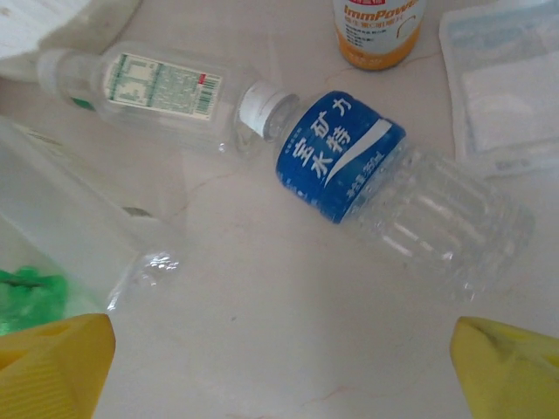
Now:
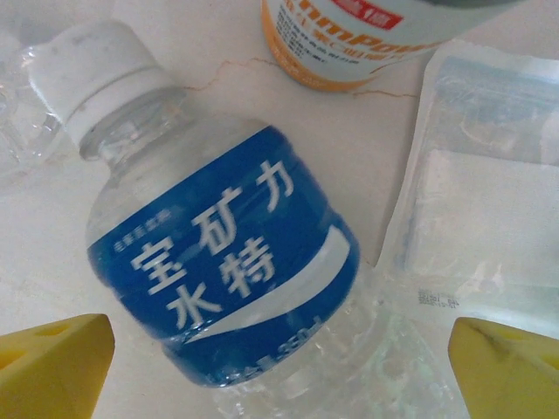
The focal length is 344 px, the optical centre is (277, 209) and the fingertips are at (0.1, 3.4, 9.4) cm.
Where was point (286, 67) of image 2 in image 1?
[359, 63]
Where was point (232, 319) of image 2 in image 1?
[339, 163]
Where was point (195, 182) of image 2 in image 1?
[307, 115]
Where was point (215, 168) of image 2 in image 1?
[313, 107]
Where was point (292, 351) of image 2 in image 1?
[370, 170]
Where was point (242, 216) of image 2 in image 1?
[329, 120]
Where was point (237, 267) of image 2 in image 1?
[333, 140]
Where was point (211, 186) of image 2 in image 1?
[314, 114]
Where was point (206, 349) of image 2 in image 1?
[331, 182]
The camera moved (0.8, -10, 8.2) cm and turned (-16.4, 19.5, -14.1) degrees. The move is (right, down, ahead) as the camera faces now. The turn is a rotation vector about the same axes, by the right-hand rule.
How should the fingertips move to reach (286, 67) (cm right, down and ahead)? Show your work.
Same point in image 1: (359, 63)
Lens distortion: small
With the camera's turn undone = (359, 63) rotated by (16.4, -19.5, 14.1) degrees = (295, -48)
Shift in y = -48 - 67 = -115 px
Pixels from centre = -48 - 209 = -257 px
Depth = (focal length * move down - pixels from centre * move ahead) / shift = (344 * (-10) - (-257) * 8.2) / (-115) = (-3440 - (-2107.4)) / (-115) = -1332.6 / (-115) = 11.6 cm
Right of the camera = (x - centre x) * depth / focal length = (286 - 277) * 11.6 / 344 = 0.3 cm
Down from the camera = (y - centre y) * depth / focal length = (67 - 209) * 11.6 / 344 = -4.8 cm
From the fingertips = (right, down, depth) - fingertips = (0.3, -4.8, 11.6) - (0.1, 3.4, 9.4) = (0.2, -8.2, 2.2) cm
Between the fingers? no
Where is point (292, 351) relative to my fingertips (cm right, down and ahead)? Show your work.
Same point in image 1: (370, 170)
Lens distortion: small
With the camera's turn undone = (370, 170) rotated by (16.4, -19.5, 14.1) degrees = (273, 78)
Shift in y = 78 - 351 = -273 px
Pixels from centre = 78 - 209 = -131 px
Depth = (focal length * move down - pixels from centre * move ahead) / shift = (344 * (-10) - (-131) * 8.2) / (-273) = (-3440 - (-1074.2)) / (-273) = -2365.8 / (-273) = 8.7 cm
Right of the camera = (x - centre x) * depth / focal length = (292 - 277) * 8.7 / 344 = 0.4 cm
Down from the camera = (y - centre y) * depth / focal length = (351 - 209) * 8.7 / 344 = 3.6 cm
From the fingertips = (right, down, depth) - fingertips = (0.4, 3.6, 8.7) - (0.1, 3.4, 9.4) = (0.3, 0.2, -0.7) cm
Between the fingers? yes
